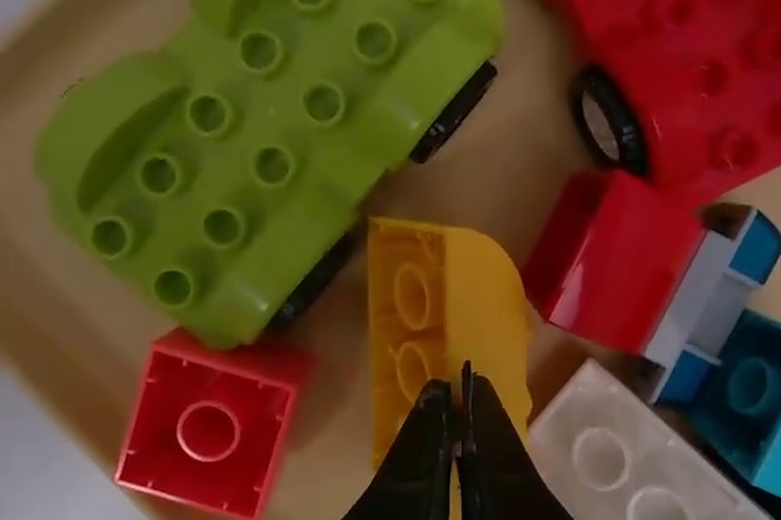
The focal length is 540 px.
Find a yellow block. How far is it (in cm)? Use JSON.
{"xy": [481, 300], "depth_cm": 9.7}
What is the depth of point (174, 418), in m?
0.116
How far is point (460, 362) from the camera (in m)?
0.093
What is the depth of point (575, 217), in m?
0.115
